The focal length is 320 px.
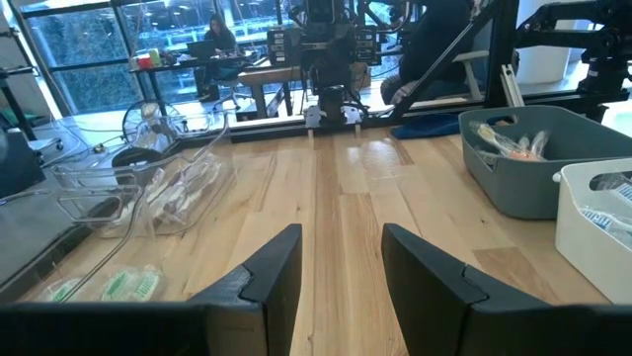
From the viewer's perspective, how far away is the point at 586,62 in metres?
0.72

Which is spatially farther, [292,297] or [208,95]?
[208,95]

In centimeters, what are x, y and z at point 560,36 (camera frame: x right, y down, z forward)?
(59.5, -35.6, 77.6)

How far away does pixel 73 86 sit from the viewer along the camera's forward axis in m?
4.63

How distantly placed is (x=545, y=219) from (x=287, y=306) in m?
0.39

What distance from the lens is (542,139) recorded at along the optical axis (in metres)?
0.46

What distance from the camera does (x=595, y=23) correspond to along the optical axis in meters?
0.70

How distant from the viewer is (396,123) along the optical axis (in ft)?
2.42

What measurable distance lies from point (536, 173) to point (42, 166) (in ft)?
14.94

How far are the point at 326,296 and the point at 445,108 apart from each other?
1.992 feet

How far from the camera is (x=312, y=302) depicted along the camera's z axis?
0.30 m

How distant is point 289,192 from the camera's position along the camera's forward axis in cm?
50.3

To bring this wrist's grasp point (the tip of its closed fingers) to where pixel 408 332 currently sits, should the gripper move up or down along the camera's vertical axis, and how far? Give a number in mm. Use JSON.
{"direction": "down", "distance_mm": 21}

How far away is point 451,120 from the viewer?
26.66 inches

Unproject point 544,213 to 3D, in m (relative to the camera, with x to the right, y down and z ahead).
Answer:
(0.251, 0.036, 0.351)

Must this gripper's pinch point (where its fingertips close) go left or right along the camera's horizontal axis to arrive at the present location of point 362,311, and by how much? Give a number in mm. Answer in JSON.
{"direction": "right", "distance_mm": 30}

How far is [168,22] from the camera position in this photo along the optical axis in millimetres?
4251

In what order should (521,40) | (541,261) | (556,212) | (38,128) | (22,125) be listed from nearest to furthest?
(541,261) < (556,212) < (521,40) < (22,125) < (38,128)

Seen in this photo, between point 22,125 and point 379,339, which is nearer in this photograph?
point 379,339

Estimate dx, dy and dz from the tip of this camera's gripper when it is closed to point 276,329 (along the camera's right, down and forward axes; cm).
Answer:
(-1.9, 1.1, -4.5)

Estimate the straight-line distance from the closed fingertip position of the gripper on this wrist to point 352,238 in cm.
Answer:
27.5

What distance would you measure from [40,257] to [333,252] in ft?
1.19

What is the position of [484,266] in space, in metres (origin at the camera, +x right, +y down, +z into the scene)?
(0.165, 0.085, 0.315)

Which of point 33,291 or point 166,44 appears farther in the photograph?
point 166,44

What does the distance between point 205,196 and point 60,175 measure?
19.6cm

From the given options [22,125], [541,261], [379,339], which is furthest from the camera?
[22,125]

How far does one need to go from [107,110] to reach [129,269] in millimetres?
5406
